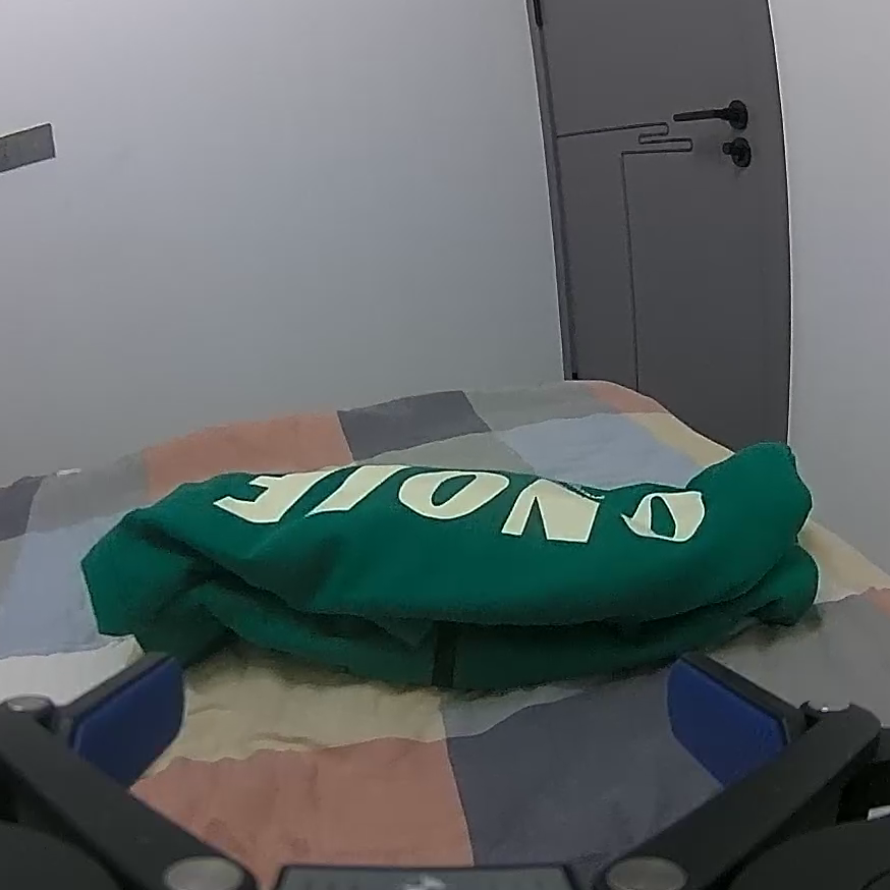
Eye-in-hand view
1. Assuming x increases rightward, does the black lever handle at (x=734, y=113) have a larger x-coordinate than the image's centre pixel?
Yes
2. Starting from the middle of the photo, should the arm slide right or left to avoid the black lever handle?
Left
